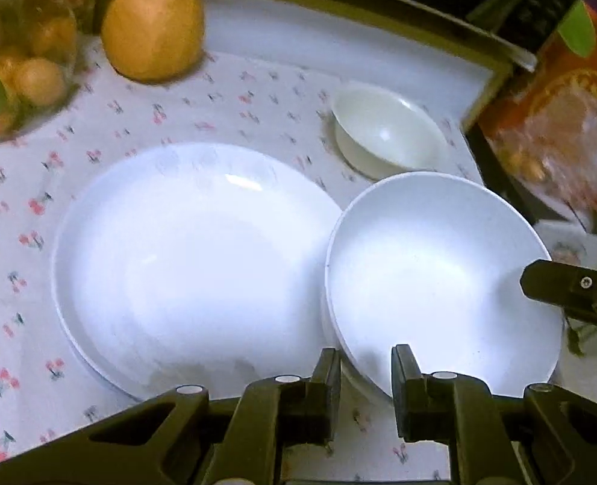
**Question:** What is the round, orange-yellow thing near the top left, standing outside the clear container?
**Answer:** An orange-coloured fruit

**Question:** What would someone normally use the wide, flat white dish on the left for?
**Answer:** It is normally used for serving or eating food.

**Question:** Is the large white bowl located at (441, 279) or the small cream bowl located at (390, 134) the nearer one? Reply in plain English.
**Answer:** Closer: the large white bowl

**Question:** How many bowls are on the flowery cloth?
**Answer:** There are two bowls.

